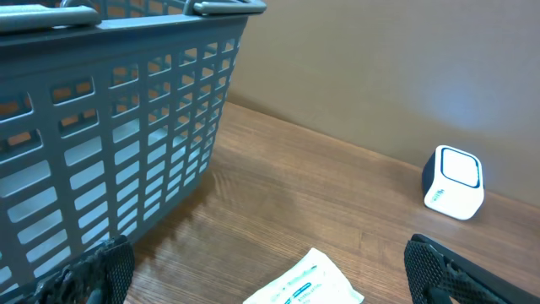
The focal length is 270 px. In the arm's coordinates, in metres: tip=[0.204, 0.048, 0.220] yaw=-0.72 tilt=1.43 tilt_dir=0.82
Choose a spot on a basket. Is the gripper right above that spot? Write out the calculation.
Basket: at (126, 110)
Spot straight below the gripper: below the image
Offset right in the image ≈ -0.107 m
Offset up in the image ≈ 0.137 m
Image right, in the arm's axes = (cos(yaw), sin(yaw)) = (cos(-0.72), sin(-0.72)) = (0.752, -0.659)
Image up, in the arm's axes = (-sin(yaw), cos(yaw)) = (0.659, 0.752)
Move = offset right × image right + offset up × image up = -0.107 × (0.752, -0.659) + 0.137 × (0.659, 0.752) = (0.010, 0.174) m
Target = tip + move = (0.204, 0.048) + (0.010, 0.174) = (0.214, 0.222) m
Length of the move = √(0.010² + 0.174²) = 0.174 m
Lined up (within 0.02 m)? 0.174 ≥ 0.02, so no
